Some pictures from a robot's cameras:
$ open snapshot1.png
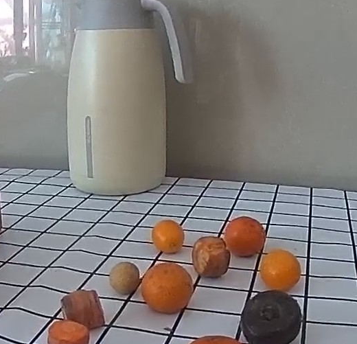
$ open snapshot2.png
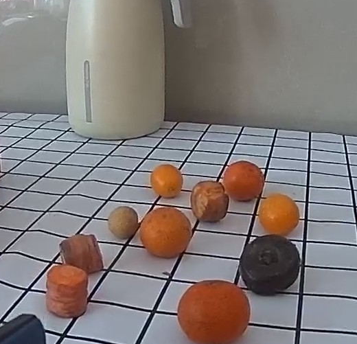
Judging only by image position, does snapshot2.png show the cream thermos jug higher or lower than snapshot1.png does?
Higher
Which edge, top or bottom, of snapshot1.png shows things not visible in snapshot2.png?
Top
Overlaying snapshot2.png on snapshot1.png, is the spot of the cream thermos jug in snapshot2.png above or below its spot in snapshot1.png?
Above
